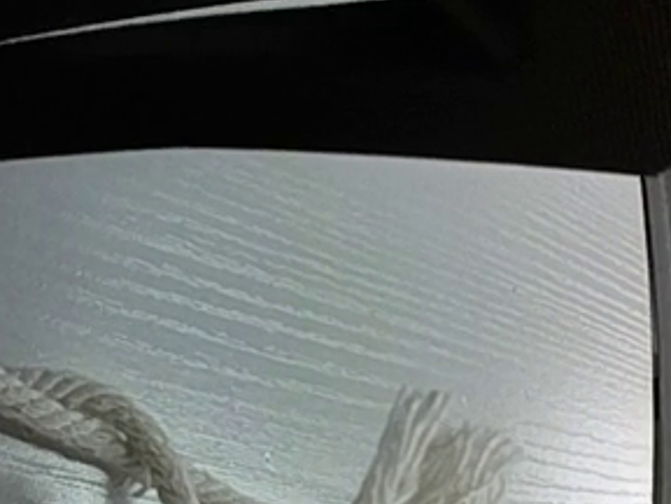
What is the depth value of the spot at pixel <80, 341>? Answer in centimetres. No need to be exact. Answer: I'd say 15 cm.
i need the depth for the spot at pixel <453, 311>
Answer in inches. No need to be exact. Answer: It's 8 in away.
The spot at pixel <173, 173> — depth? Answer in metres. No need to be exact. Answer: About 0.17 m from the camera.
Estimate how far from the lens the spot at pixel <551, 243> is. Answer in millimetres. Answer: Close to 245 mm.
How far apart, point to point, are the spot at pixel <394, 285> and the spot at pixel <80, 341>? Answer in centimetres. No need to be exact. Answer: 8 cm or so.
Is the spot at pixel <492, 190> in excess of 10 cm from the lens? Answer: Yes
